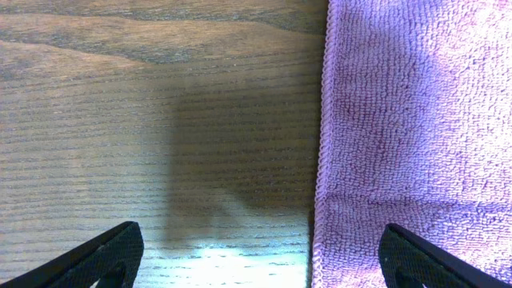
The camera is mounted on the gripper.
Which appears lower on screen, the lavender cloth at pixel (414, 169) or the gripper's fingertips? The gripper's fingertips.
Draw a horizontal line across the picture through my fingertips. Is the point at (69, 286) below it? Yes.
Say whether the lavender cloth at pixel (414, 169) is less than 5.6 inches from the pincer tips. Yes.
